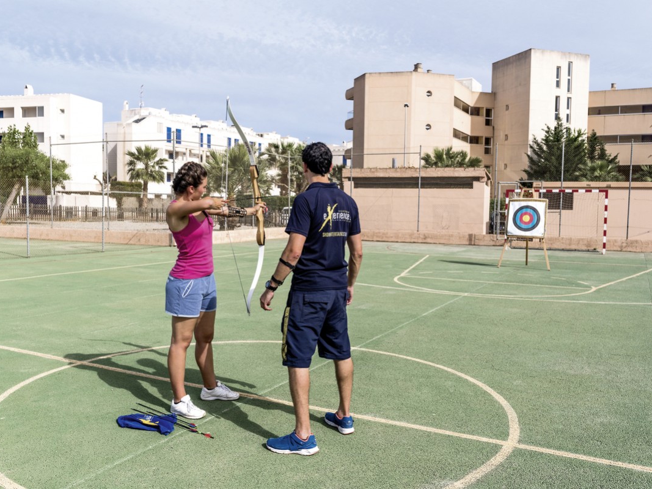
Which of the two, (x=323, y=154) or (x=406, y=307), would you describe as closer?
(x=323, y=154)

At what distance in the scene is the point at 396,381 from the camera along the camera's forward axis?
19.5 ft

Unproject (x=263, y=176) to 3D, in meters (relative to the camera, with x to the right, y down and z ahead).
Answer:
(-5.27, -5.70, 48.32)

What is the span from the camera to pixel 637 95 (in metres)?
66.1

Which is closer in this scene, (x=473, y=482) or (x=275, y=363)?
(x=473, y=482)

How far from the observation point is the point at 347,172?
31.1 metres

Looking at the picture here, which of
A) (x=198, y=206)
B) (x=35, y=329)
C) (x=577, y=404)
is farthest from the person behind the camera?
(x=35, y=329)

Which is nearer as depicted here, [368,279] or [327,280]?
[327,280]

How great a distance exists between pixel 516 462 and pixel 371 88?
53.1m

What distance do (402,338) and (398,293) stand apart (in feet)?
13.6

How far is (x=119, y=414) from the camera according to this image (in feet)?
16.0

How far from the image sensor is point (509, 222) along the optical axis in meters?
19.4

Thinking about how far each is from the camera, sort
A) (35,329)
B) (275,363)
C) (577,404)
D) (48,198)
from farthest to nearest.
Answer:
(48,198)
(35,329)
(275,363)
(577,404)

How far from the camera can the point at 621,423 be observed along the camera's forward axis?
16.0ft

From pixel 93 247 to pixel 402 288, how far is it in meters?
15.3

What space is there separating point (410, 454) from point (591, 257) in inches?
796

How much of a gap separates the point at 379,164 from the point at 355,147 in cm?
797

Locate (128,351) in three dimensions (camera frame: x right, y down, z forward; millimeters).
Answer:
(-2410, 1309, 6947)

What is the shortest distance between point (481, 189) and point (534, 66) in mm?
35657

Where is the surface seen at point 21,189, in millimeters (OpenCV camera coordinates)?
(-22501, -4082, 41802)

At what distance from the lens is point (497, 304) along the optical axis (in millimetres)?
10848

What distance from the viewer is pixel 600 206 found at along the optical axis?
29445mm

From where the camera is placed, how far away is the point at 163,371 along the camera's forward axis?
620 cm
